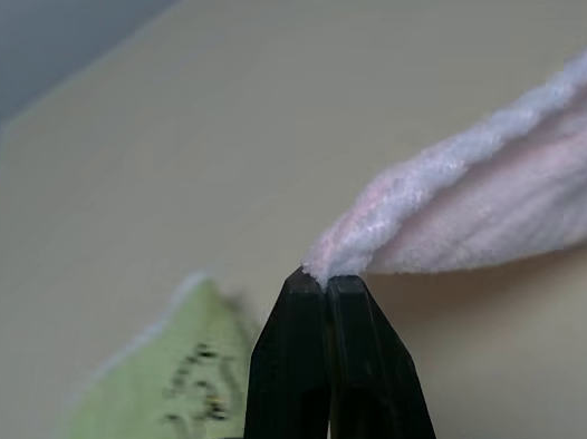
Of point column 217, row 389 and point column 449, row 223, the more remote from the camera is point column 217, row 389.
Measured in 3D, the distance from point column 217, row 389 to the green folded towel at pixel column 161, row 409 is 3.4 cm.
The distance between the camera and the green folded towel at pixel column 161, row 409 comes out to 22.3 cm.
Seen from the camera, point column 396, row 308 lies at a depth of 25.5 cm.
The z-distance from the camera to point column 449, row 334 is 23.4 cm.
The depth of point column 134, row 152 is 52.7 cm.
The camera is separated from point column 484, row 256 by 14.9 cm.
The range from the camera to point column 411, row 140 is 34.6 cm.
